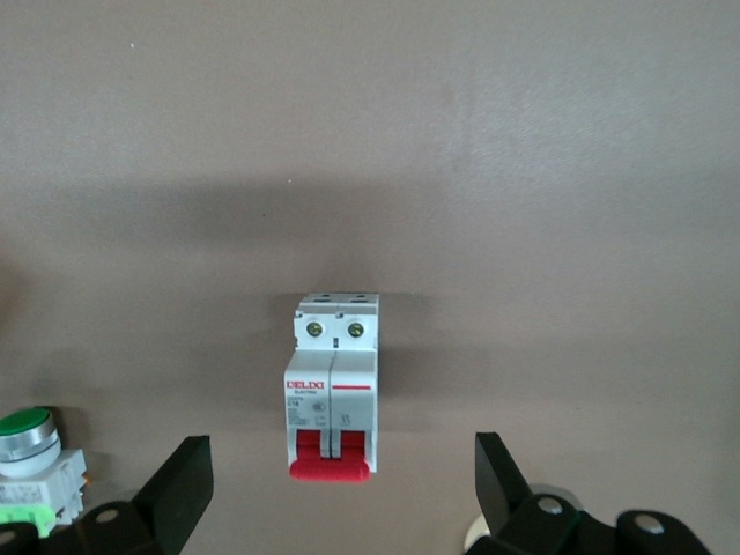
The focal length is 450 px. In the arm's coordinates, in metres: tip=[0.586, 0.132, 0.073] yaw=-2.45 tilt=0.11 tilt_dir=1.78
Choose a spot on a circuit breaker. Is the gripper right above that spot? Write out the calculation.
Circuit breaker: pixel (332, 387)
Where the gripper would land: (347, 419)
Offset right in the picture ≈ -0.006 m
Offset up in the picture ≈ 0.013 m
Picture right, in the arm's axes = (cos(yaw), sin(yaw)) = (cos(-2.45), sin(-2.45)) = (-0.770, -0.638)
Picture up, in the arm's axes = (-sin(yaw), cos(yaw)) = (0.638, -0.770)
Move = offset right × picture right + offset up × picture up = -0.006 × (-0.770, -0.638) + 0.013 × (0.638, -0.770) = (0.013, -0.006) m
Target = tip + move = (0.586, 0.132) + (0.013, -0.006) = (0.599, 0.126) m
Distance to move = √(0.013² + (-0.006)²) = 0.014 m
Lined up (within 0.02 m)? 0.014 < 0.02, so yes
